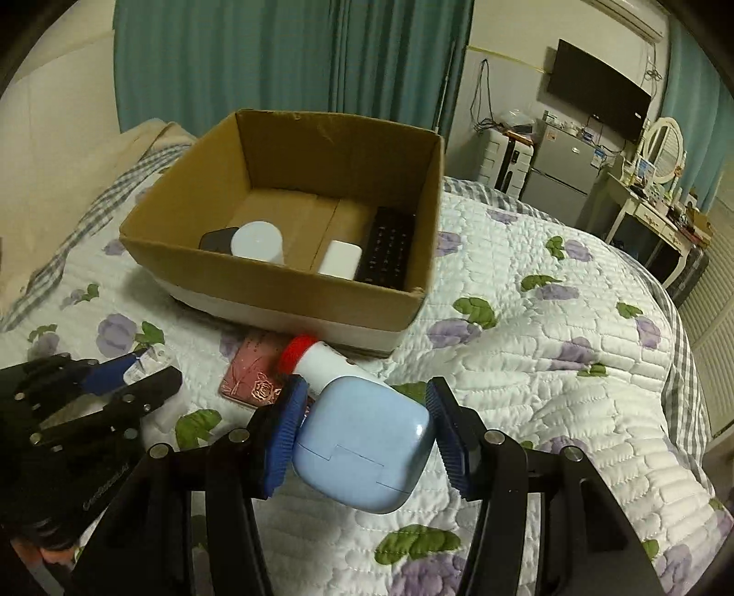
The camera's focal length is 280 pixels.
The camera is separated from the white block located at column 340, row 259 by 8.5 inches.
In this image, the depth of the white tub located at column 256, row 240 is roughly 6.3 inches.
The camera is separated from the box located at column 298, row 294 by 6.1 inches.
The z-distance from the camera to the floral quilted bed located at column 550, row 367 is 7.3 inches.
The camera depth at the small fridge located at column 564, row 165 is 44.8 inches.
From the viewpoint of this photo, the light blue rounded case located at column 362, row 444 is 3.6 inches away.
From where the picture was taken, the black remote located at column 386, row 250 is about 10.3 inches away.
